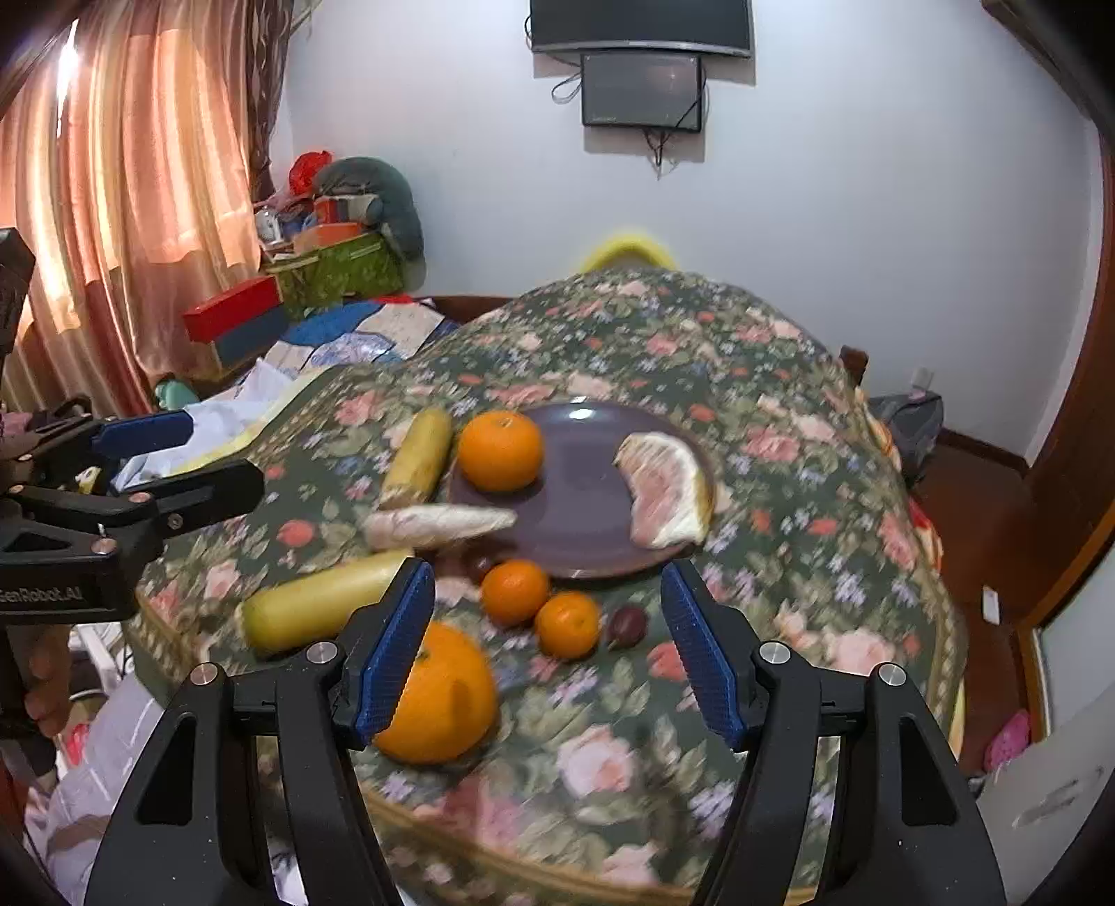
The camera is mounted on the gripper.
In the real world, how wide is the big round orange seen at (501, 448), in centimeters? 6.2 centimeters
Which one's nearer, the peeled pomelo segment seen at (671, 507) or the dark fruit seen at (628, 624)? The dark fruit
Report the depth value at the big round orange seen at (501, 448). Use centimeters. 29.6 centimeters
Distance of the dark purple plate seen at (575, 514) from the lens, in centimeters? 29.9 centimeters
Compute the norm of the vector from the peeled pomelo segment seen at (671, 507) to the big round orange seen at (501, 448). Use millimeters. 121 millimeters
